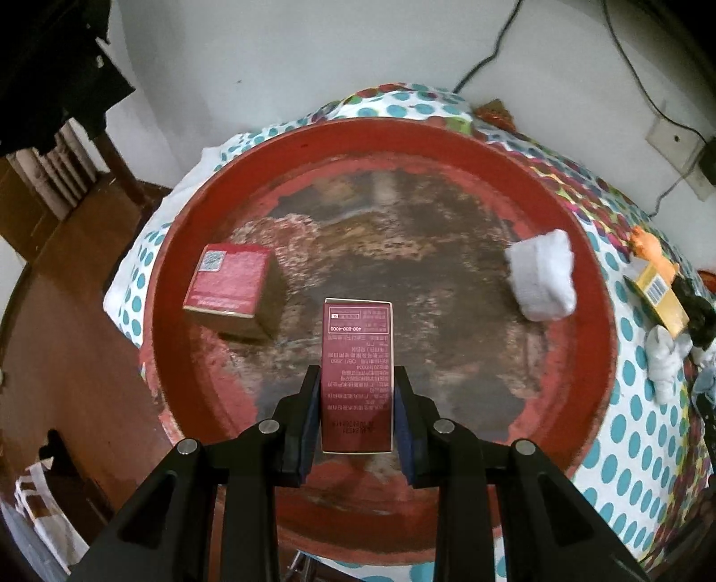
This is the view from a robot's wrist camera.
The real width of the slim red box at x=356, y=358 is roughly 3 centimetres.
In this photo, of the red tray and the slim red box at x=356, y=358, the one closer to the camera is the slim red box.
